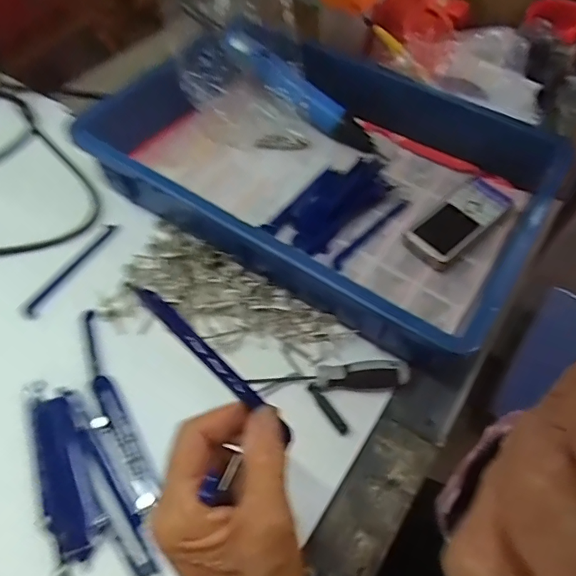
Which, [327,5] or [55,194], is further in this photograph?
[327,5]

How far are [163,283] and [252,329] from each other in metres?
0.101

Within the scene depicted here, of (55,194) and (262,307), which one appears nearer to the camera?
(262,307)

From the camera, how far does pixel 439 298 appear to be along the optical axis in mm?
445

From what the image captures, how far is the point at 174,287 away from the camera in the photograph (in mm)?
450

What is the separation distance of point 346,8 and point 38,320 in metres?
0.491

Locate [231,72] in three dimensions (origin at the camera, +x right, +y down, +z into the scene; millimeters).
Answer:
(-65, -250, 552)

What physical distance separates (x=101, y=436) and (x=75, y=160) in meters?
0.322

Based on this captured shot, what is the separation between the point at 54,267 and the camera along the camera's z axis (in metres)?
0.461

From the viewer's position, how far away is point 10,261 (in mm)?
467

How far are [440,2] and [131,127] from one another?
441mm

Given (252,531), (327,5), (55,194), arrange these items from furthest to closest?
(327,5) → (55,194) → (252,531)

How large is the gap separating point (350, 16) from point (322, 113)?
0.127 meters

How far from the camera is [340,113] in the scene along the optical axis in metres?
0.559

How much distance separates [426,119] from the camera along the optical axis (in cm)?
56.7

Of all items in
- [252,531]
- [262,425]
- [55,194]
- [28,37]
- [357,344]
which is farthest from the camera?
[28,37]

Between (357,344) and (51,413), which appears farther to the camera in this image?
(357,344)

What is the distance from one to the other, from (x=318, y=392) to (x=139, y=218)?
0.265 metres

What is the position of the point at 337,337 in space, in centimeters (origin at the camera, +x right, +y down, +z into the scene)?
(4.5, 4.5, 42.4)

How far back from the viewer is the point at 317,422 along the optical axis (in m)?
0.384

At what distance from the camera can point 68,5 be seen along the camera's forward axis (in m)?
0.945

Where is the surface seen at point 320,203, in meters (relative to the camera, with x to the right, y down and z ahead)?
(0.035, -0.092, 0.510)

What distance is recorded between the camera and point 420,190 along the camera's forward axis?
1.718 ft
